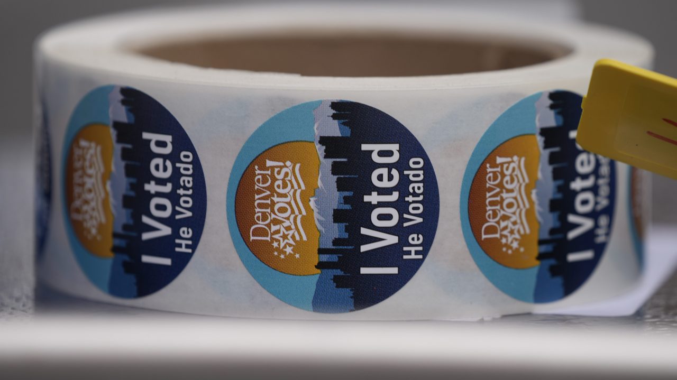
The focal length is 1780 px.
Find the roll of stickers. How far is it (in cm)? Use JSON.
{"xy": [330, 166], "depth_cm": 30.0}
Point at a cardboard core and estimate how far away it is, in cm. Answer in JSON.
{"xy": [358, 55], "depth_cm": 38.9}
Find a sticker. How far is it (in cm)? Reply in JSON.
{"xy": [333, 205], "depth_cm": 30.1}
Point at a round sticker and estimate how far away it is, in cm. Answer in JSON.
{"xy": [537, 200], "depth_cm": 30.9}
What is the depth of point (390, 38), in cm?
38.8
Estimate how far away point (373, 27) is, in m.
0.388
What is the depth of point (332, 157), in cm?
29.9
